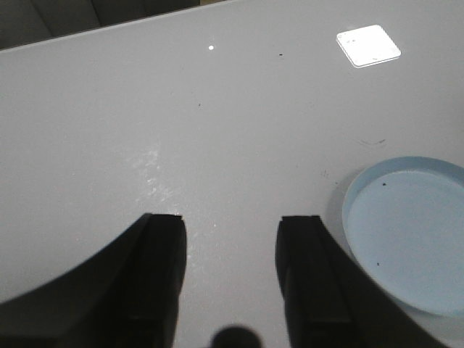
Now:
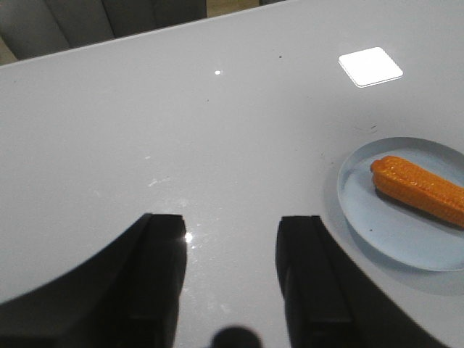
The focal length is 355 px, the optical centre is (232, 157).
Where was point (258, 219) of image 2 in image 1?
[253, 247]
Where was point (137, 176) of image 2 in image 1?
[120, 193]
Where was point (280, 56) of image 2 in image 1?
[280, 54]
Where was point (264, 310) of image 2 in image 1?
out of view
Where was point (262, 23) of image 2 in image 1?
[259, 16]
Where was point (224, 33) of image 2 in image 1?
[218, 27]
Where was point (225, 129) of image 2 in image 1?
[218, 140]
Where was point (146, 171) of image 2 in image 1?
[130, 187]
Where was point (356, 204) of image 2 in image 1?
[361, 232]
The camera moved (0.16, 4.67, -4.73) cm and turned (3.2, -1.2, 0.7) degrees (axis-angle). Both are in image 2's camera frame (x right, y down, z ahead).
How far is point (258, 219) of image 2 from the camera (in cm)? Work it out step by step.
Same point in image 1: (253, 247)
Lens distortion: small
Corrected for the turn = (253, 247) rotated by (-3.2, 1.2, -0.7) degrees = (262, 268)
Shift in y = 268 - 219 = 49 px
Pixels from centre = 268 - 157 = 111 px
Depth = (focal length * move down - pixels from centre * move ahead) / shift = (355 * 4.67 - 111 * (-4.73)) / 49 = (1657.85 - (-525.03)) / 49 = 2182.88 / 49 = 44.5 cm
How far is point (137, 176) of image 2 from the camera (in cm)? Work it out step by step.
Same point in image 1: (120, 193)
Lens distortion: small
Corrected for the turn = (120, 193) rotated by (-3.2, 1.2, -0.7) degrees = (128, 214)
Shift in y = 214 - 176 = 38 px
Pixels from centre = 214 - 157 = 57 px
Depth = (focal length * move down - pixels from centre * move ahead) / shift = (355 * 4.67 - 57 * (-4.73)) / 38 = (1657.85 - (-269.61)) / 38 = 1927.46 / 38 = 50.7 cm
